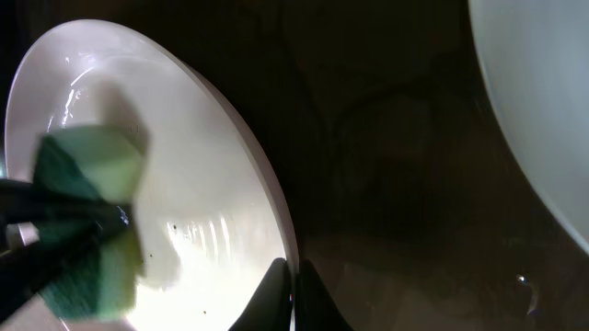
The top white plate at <98, 76> sits on which side of the fingers, left or right?
Answer:
left
In the end effector's frame, what is the left/right and up/down move toward the sponge at <88, 165>?
Answer:
0.086 meters to the left, 0.018 meters up
Please report the distance between the lens and the sponge at <88, 165>.
Answer:
0.125 meters
How far must the end effector move forward until its tips are level with the top white plate at <98, 76>?
Answer:
0.074 meters
in gripper frame, up/down to the top white plate at <98, 76>?
Answer:
0.050 meters up
